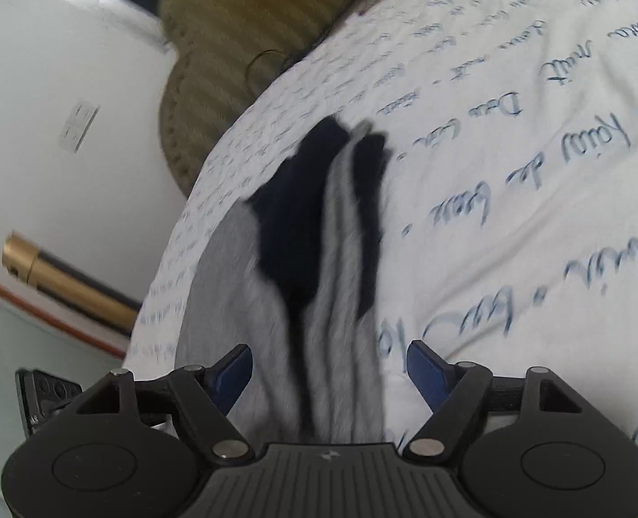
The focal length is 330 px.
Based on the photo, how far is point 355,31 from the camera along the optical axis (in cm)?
47.3

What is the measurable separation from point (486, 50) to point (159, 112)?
1010 mm

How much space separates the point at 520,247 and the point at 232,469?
12.6 centimetres

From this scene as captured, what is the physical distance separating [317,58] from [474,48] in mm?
417

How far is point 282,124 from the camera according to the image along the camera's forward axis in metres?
0.484

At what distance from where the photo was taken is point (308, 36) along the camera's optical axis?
949mm

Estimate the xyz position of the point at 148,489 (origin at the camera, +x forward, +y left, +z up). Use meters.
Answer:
(0.041, 0.029, -0.038)

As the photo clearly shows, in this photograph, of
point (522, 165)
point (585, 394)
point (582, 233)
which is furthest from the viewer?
point (522, 165)

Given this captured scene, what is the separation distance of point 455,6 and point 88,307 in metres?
1.152

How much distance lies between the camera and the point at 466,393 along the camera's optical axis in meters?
0.073

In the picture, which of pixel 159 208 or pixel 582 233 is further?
pixel 159 208

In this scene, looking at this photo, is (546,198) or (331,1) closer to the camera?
(546,198)

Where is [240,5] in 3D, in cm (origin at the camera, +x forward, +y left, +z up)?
(83.0, 26.3, 82.6)

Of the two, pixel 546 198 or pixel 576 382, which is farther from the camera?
pixel 546 198

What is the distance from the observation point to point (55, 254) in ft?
3.103

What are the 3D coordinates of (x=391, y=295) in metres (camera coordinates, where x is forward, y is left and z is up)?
(0.163, -0.036, -0.018)

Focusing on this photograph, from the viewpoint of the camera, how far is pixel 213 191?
24.86 inches

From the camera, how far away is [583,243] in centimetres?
9.5

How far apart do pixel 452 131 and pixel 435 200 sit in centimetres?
5.3

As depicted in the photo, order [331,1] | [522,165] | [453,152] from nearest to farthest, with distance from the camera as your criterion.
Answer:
[522,165]
[453,152]
[331,1]

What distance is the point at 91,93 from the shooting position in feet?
2.704

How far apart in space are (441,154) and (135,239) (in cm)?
113.5

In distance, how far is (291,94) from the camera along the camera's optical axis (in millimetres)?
548
